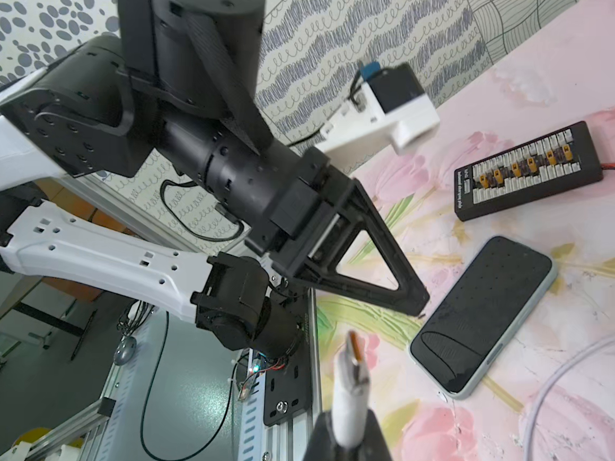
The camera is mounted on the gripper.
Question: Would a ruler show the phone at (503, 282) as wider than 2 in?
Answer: Yep.

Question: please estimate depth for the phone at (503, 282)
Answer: About 13.3 in.

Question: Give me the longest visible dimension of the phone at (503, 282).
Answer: About 5.8 in.

